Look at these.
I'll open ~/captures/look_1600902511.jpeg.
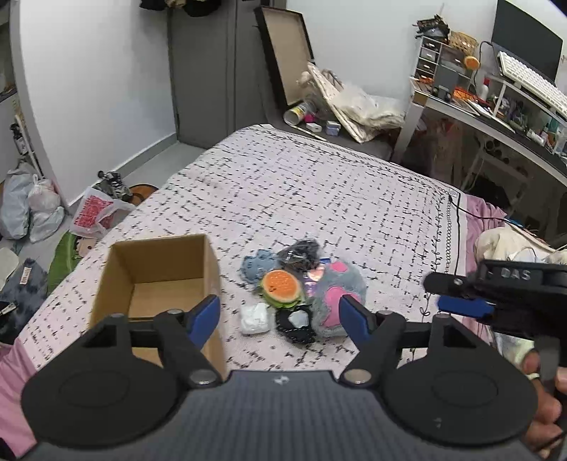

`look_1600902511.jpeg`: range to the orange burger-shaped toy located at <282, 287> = 36.7 centimeters
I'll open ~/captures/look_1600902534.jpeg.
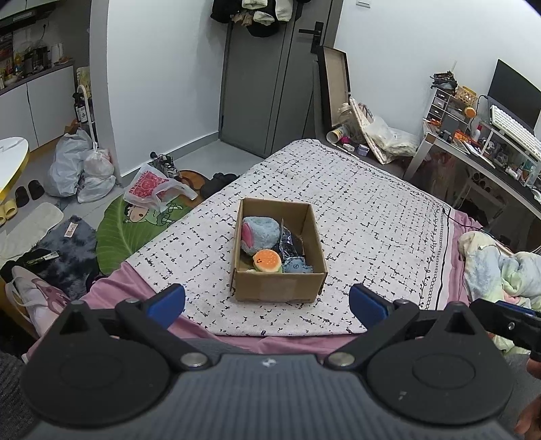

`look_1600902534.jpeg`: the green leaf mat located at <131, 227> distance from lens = 111.3 centimeters
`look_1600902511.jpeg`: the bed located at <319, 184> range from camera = 58.8 centimeters
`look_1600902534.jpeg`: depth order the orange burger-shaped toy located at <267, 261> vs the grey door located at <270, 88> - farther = the grey door
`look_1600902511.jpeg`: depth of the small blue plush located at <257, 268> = 40.2 centimeters
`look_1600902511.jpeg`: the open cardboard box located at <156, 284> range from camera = 38.7 centimeters
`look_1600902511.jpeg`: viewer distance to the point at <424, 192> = 57.9 centimeters
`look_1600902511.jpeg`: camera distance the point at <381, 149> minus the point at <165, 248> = 46.7 centimeters
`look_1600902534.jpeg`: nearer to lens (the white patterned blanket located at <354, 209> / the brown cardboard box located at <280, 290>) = the brown cardboard box
